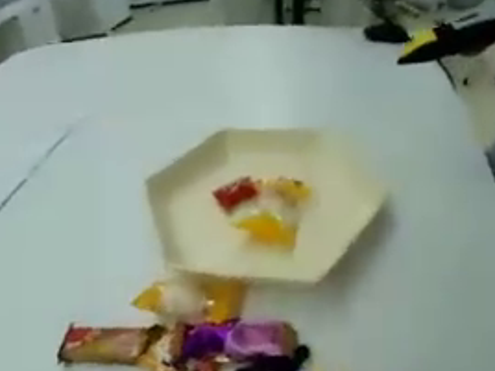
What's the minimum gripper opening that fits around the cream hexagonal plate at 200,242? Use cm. I'd estimate 21.1 centimetres.
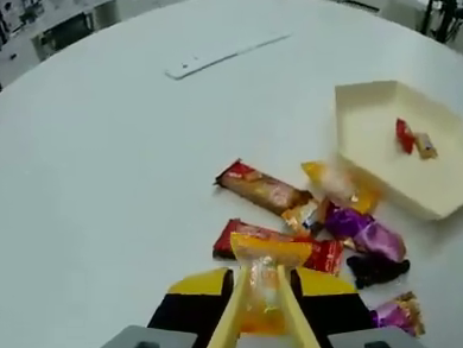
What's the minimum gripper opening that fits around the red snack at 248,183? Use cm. I'd estimate 2.9 centimetres.
